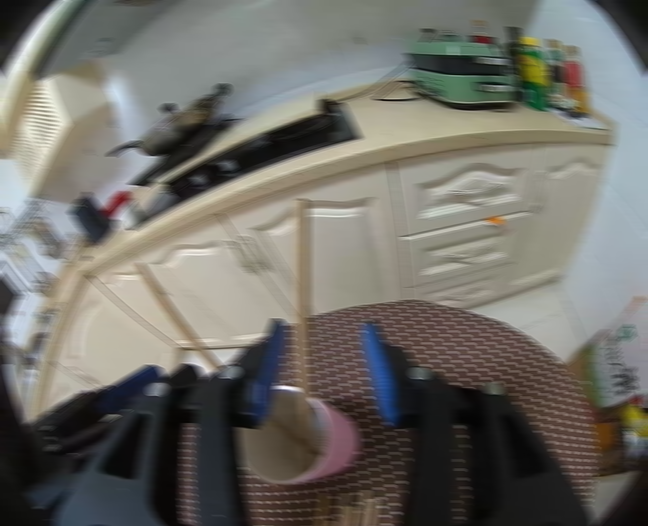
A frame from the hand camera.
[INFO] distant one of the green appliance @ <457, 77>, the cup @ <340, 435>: the green appliance
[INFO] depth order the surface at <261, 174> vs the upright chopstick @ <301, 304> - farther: the surface at <261, 174>
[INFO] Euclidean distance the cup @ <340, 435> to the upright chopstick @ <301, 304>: 11.2 centimetres
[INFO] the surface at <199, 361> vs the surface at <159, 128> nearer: the surface at <159, 128>
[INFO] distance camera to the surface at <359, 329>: 30.3 centimetres
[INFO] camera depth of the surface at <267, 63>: 69.9 centimetres
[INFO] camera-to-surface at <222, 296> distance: 80.6 centimetres
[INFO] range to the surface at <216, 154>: 56.6 centimetres
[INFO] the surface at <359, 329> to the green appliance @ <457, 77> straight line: 60.9 centimetres
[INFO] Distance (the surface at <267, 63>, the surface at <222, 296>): 88.7 centimetres
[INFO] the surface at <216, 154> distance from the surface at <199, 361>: 109.5 centimetres
